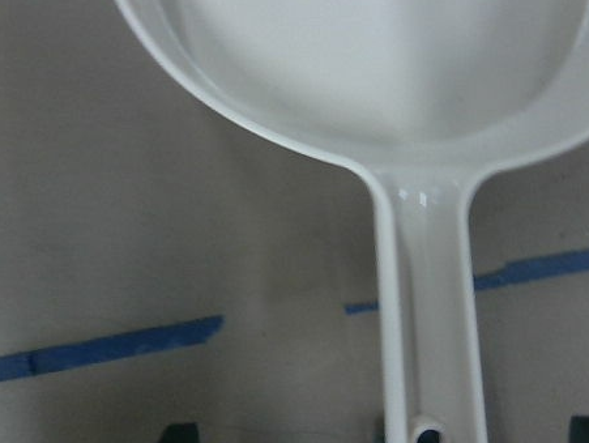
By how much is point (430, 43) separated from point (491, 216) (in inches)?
3.20

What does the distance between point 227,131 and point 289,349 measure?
0.097 metres

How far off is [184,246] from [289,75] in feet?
0.278

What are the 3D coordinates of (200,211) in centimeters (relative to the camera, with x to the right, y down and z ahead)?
(-3.9, -0.4, 25.7)

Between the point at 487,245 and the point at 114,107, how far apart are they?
0.561ft

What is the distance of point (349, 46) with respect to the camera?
259 millimetres

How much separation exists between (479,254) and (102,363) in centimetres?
16.8

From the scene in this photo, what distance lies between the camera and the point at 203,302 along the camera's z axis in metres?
0.258

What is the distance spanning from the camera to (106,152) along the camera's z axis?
25.4cm

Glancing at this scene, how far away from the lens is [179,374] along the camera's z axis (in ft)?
0.846

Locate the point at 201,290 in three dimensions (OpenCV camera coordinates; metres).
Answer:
(-0.039, 0.029, 0.258)

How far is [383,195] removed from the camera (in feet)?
0.651

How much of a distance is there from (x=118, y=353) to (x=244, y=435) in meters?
0.063

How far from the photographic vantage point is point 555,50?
268mm

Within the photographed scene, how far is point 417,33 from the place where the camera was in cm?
26.2

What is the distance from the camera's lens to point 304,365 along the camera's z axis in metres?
0.262

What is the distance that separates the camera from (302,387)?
262mm

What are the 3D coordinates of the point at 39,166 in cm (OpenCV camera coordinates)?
(-10.3, -2.2, 25.2)
